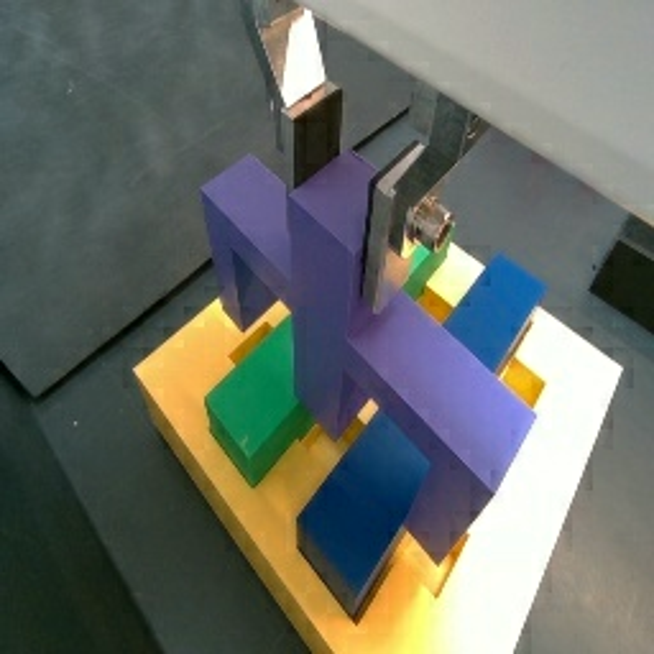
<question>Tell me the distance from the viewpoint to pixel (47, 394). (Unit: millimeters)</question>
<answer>299 millimeters</answer>
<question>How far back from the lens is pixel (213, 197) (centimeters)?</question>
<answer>19 centimeters</answer>
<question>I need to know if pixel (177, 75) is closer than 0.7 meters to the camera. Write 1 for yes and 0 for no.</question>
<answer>1</answer>
